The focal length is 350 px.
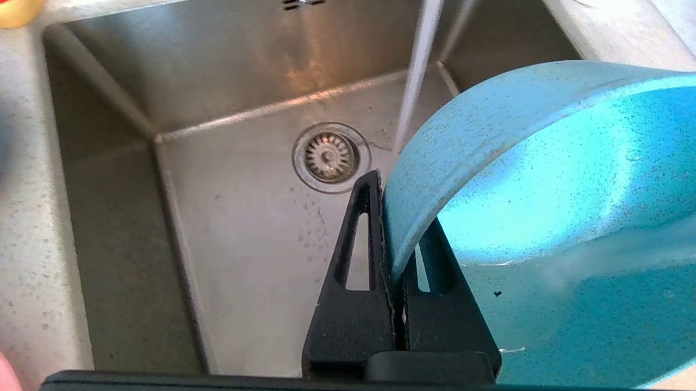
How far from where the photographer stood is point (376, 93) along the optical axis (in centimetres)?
57.2

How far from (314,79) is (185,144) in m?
0.214

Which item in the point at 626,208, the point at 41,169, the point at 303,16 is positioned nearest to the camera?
the point at 626,208

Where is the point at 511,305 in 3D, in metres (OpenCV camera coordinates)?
(0.083, 0.055, 0.181)

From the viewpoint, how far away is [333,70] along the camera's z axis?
529mm

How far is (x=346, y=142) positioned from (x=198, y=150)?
0.220 m

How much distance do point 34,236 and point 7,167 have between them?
6.3 centimetres

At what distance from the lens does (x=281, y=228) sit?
495mm

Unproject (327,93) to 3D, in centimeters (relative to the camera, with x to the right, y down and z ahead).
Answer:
(-3.6, -16.9, 56.4)

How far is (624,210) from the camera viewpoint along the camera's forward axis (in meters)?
0.167

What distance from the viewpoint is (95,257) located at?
286mm

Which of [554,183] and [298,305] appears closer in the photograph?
[554,183]

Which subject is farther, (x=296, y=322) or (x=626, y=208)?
(x=296, y=322)

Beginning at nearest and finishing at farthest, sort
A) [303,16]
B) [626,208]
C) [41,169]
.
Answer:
[626,208], [41,169], [303,16]

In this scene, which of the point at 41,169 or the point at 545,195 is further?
the point at 41,169

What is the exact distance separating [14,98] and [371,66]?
0.423m

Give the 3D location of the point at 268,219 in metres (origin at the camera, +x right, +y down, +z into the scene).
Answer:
(-0.114, 0.028, 0.498)

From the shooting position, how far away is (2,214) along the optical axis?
0.828 ft

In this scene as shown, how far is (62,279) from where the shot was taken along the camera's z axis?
0.799 feet

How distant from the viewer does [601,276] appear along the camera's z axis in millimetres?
172

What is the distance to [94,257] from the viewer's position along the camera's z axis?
28.4 cm

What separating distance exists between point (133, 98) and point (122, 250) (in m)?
0.218

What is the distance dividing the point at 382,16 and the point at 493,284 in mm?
407
